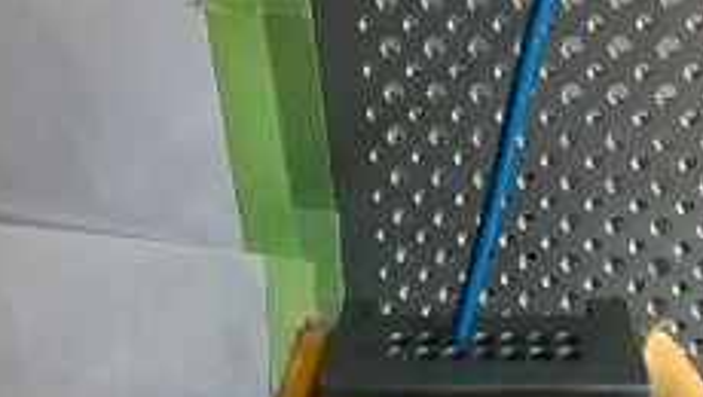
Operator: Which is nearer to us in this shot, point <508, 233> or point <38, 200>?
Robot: Point <508, 233>.
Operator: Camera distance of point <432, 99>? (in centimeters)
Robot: Approx. 41.0 centimetres.
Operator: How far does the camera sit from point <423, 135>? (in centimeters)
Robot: Approx. 41.7 centimetres.
